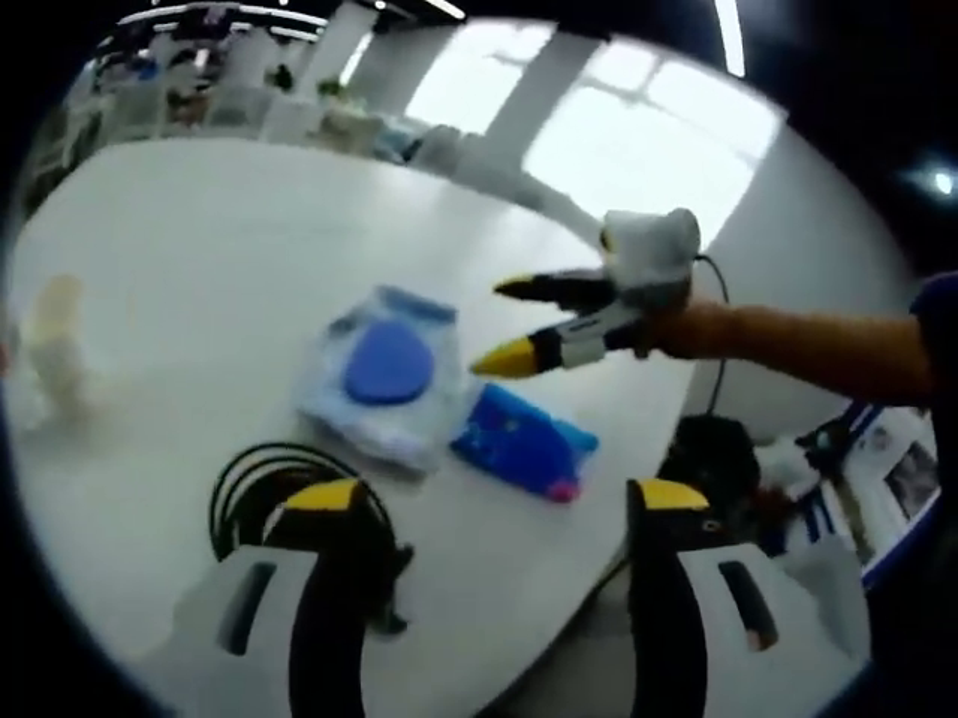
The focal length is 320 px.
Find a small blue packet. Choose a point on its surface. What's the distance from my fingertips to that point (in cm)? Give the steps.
Where the fingertips would meet: at (485, 474), depth ~ 12.4 cm
Small blue packet: at (511, 440), depth ~ 26.8 cm
Forward = object depth - fingertip depth = 26.8 - 12.4 = 14.4 cm
Right of the fingertips ~ 1.9 cm
Down from the fingertips ~ 2.6 cm
Total distance = sqrt(forward**2 + right**2 + down**2) = sqrt(14.4**2 + 1.9**2 + 2.6**2) = 14.8 cm
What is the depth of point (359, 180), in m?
0.67
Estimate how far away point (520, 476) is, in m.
0.26
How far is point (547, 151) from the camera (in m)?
2.37
